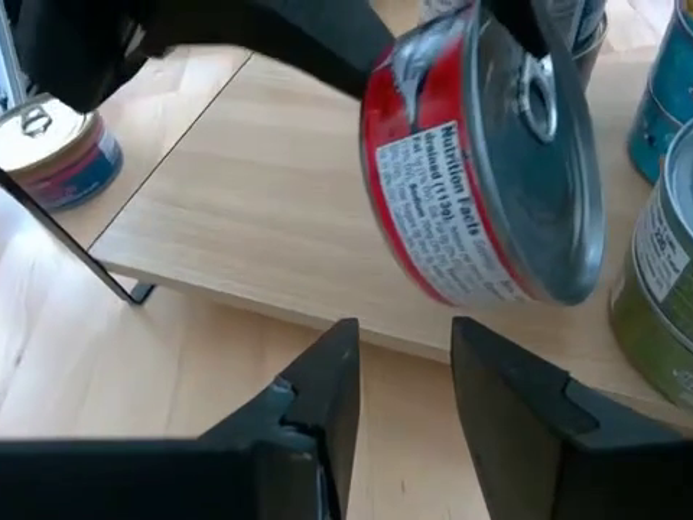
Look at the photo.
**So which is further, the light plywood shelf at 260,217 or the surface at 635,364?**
The light plywood shelf at 260,217 sits farther back.

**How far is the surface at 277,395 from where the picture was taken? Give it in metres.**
Roughly 0.069 metres.

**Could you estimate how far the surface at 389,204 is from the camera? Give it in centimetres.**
I'd estimate 11.2 centimetres.

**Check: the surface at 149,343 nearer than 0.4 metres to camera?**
Yes.

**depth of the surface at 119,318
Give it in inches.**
It's 10.6 inches away.

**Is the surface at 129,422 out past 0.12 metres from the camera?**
Yes.

